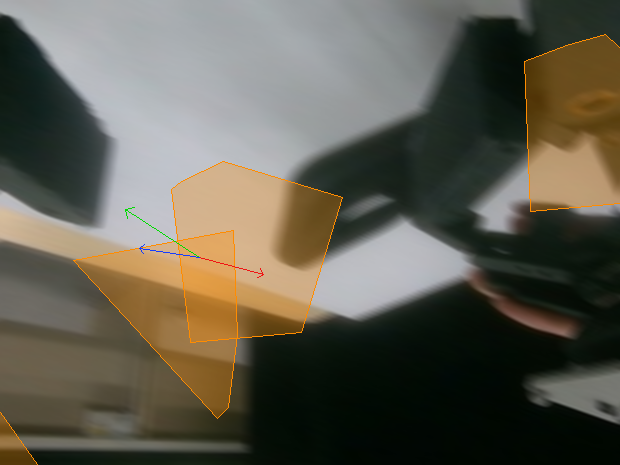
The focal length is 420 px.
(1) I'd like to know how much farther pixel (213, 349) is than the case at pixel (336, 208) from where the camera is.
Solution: 2.54m
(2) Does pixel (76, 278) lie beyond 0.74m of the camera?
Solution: Yes
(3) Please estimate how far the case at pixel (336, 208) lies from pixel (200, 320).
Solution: 2.37m
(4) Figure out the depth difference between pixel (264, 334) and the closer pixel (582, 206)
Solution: 1.13m
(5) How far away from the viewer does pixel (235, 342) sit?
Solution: 2.73m
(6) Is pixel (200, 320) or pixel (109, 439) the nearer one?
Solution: Pixel (109, 439)
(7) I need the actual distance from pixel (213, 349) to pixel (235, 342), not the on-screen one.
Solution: 0.14m
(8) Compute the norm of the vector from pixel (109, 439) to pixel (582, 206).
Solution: 1.59m
